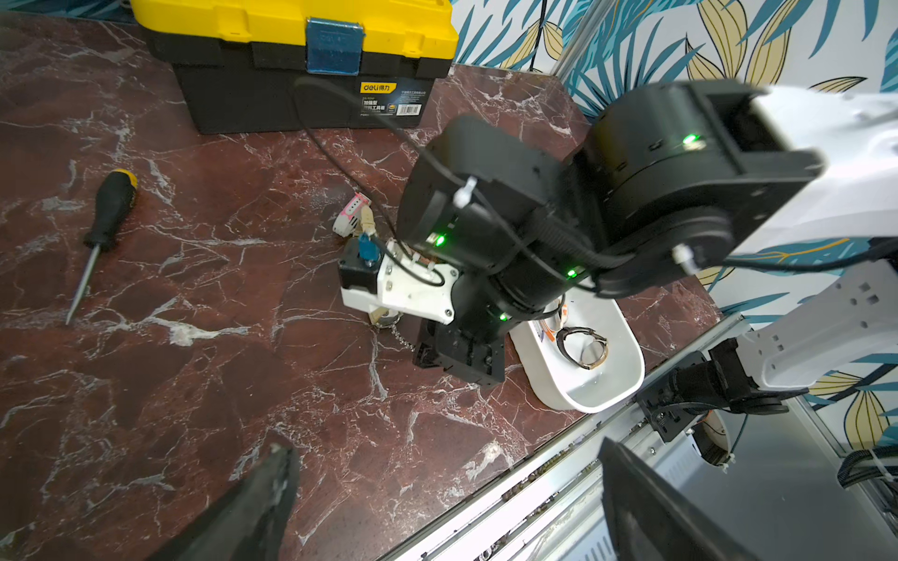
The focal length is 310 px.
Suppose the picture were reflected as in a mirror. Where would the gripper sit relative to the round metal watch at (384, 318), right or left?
Left
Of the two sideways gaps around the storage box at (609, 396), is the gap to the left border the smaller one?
No
